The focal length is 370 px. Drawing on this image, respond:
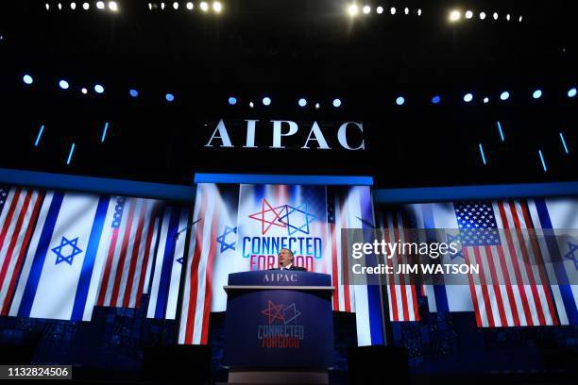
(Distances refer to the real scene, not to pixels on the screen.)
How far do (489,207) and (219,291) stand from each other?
4.77 metres

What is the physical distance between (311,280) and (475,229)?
14.2ft

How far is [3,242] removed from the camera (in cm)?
584

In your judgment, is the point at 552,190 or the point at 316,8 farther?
the point at 552,190

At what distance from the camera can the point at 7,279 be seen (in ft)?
18.4

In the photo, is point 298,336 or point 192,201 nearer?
point 298,336

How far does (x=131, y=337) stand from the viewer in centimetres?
1024

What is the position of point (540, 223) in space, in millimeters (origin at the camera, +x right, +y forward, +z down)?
(4198, 6188, 512)

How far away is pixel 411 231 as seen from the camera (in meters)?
6.44

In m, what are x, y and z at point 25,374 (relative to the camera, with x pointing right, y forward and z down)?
(-1.63, 2.29, 1.12)

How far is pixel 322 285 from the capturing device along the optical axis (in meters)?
3.12

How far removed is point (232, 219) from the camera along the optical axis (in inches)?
241

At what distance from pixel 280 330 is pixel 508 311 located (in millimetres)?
4540

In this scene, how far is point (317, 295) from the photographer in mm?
3068

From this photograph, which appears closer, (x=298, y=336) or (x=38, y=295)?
(x=298, y=336)

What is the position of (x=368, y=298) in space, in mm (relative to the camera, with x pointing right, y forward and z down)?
(1213, 5637, 1614)

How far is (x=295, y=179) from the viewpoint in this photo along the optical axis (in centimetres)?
641

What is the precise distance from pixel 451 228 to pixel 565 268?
1735 mm

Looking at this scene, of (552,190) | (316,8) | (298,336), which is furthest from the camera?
(552,190)

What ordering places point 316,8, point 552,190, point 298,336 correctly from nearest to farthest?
point 298,336 < point 316,8 < point 552,190

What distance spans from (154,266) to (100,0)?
403 cm

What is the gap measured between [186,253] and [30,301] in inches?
93.0

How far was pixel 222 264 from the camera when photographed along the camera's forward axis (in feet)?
19.1
